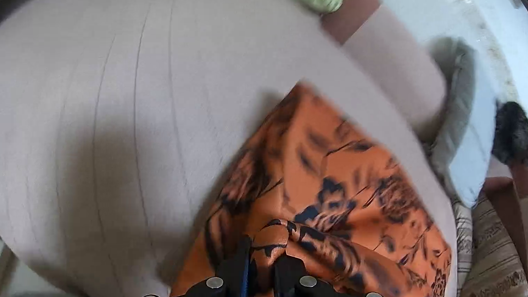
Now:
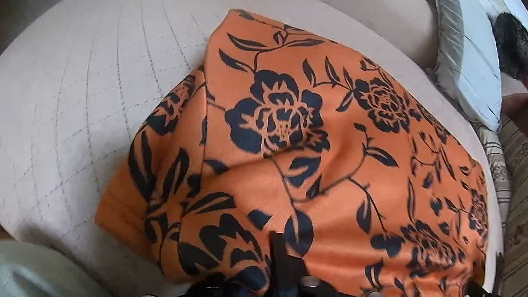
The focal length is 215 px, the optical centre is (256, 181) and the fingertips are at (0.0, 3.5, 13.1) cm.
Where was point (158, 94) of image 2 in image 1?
[218, 159]
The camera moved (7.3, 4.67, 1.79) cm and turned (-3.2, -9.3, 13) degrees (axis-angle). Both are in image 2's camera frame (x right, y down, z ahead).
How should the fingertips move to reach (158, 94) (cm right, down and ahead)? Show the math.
Match in image 1: (218, 159)
Lens distortion: too large to triangulate
Estimated depth ≈ 15.0 cm
Right of the camera ≈ -8.0 cm
Down from the camera ≈ -7.0 cm
From the fingertips = (right, down, depth) - fingertips = (-8.0, -7.0, 15.0) - (0.0, 3.5, 13.1) = (-8.0, -10.5, 1.9) cm
Between the fingers? no
